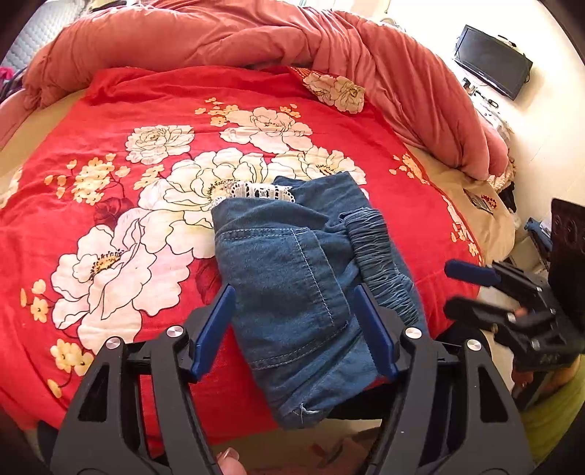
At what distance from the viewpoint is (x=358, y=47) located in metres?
0.465

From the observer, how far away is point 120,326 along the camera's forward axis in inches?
4.91

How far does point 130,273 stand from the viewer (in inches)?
6.07

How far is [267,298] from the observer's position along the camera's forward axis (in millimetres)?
143

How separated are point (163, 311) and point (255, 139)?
0.915ft

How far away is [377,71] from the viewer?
0.503 m

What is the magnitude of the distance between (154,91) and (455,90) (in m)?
0.725

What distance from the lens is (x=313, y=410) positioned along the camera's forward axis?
0.352 feet

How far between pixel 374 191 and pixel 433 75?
1.414ft

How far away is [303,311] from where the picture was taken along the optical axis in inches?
5.43

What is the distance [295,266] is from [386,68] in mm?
665

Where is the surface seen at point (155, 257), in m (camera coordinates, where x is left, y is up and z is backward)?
(0.120, -0.021, -0.171)

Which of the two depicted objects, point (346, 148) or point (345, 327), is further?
point (346, 148)

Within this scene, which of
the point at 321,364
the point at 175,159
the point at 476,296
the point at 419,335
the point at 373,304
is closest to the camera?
the point at 419,335

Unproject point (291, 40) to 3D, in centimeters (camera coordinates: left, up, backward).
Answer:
(0.1, 48.6, -41.4)

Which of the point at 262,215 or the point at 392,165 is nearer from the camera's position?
the point at 262,215

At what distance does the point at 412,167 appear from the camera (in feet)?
1.373

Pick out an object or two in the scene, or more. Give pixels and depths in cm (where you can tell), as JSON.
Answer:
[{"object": "white lace hem", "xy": [260, 192]}, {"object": "red floral blanket", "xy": [109, 183], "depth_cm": 20.9}, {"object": "gathered waistband", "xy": [380, 256], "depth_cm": 16.4}, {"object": "black TV", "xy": [490, 62]}, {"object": "bunched pink quilt", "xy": [256, 37]}]
